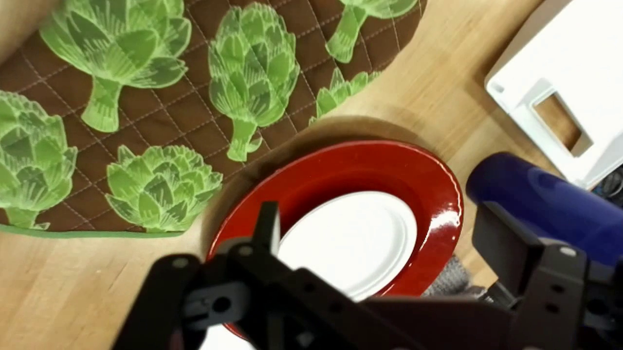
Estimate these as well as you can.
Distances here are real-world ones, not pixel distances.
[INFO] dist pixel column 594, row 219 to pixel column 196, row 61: 297mm
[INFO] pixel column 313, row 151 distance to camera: 270mm
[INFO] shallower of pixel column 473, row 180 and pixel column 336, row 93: Pixel column 336, row 93
